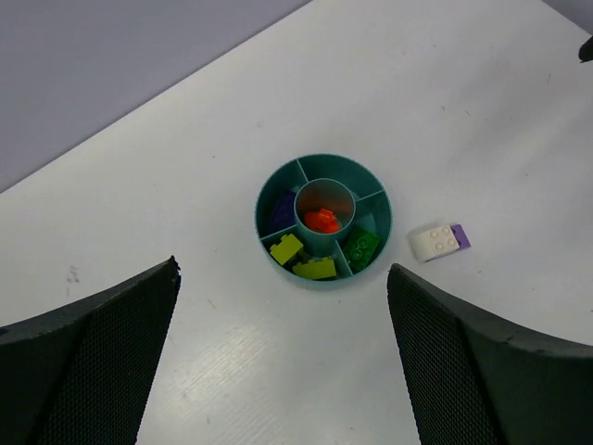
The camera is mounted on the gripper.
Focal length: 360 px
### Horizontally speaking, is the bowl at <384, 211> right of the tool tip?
Yes

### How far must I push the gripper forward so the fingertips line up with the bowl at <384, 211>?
About 19.4 centimetres

